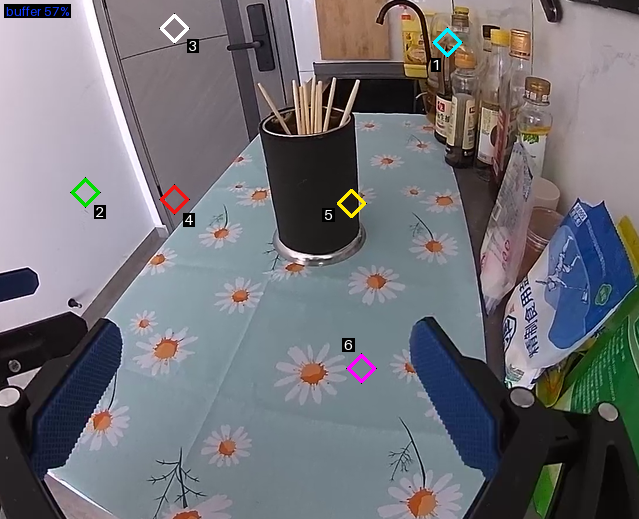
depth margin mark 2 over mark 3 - 0.219 m
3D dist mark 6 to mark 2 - 1.638 m
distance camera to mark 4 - 1.850 m
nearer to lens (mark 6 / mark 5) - mark 6
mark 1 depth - 0.555 m
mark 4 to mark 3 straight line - 0.940 m
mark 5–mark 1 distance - 0.417 m
